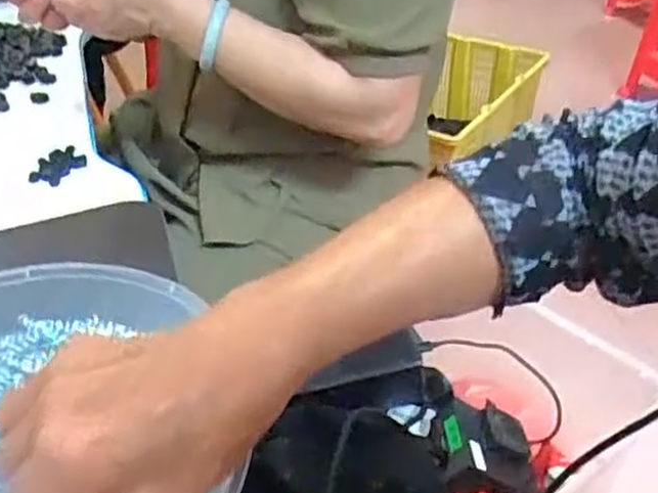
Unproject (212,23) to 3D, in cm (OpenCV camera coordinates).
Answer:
(-11.2, -21.2, 70.0)

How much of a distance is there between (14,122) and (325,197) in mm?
379

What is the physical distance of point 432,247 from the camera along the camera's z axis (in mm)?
317

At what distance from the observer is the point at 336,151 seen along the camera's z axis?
2.684 ft

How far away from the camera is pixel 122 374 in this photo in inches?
10.55

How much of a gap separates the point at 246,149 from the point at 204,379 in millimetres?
579

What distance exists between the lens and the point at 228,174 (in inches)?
33.40

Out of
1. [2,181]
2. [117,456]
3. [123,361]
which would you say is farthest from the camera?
[2,181]

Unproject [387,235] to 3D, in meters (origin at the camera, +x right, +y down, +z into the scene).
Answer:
(0.025, -0.005, 0.317)

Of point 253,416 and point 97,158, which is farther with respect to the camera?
point 97,158

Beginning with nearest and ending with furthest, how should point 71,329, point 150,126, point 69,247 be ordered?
point 71,329
point 69,247
point 150,126

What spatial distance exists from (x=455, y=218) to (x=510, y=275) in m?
0.04

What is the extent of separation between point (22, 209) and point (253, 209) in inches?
9.33

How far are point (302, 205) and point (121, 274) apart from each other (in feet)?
1.41

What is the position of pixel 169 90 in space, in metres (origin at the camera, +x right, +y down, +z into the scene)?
(-0.208, -0.202, 0.951)

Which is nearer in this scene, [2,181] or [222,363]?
[222,363]

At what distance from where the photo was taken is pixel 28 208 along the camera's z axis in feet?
2.40

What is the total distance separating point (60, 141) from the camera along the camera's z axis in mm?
809

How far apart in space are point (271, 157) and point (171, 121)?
0.704 feet

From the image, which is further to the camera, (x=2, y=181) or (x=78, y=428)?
(x=2, y=181)

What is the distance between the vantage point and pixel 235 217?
0.80m

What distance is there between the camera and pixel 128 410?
0.26m

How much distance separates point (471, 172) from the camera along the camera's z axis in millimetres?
336
